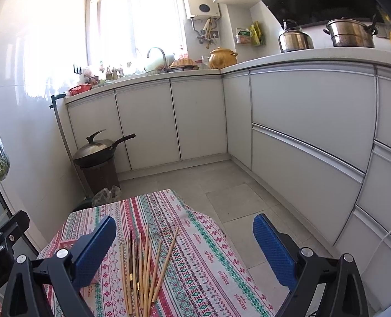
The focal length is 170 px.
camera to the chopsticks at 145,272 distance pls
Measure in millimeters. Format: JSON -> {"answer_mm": 320}
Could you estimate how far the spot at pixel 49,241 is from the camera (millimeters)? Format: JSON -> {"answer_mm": 523}
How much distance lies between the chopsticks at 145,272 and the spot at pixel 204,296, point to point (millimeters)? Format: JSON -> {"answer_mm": 150}
